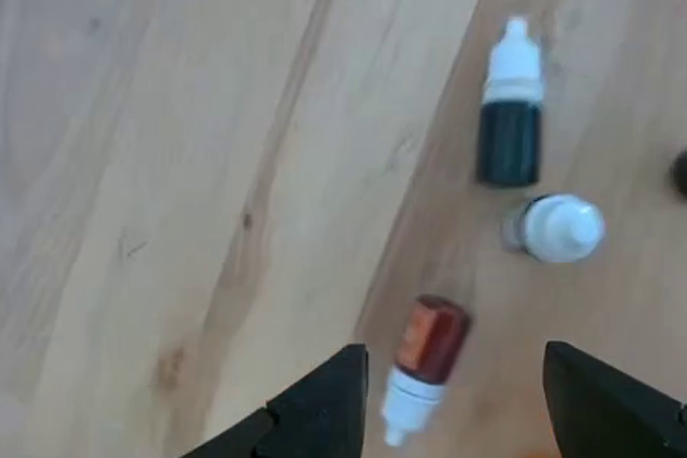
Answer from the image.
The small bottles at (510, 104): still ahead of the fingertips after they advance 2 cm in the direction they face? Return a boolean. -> true
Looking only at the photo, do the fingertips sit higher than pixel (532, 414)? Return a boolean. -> true
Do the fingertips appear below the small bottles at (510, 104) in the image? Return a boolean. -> true
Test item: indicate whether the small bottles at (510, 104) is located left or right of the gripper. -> right
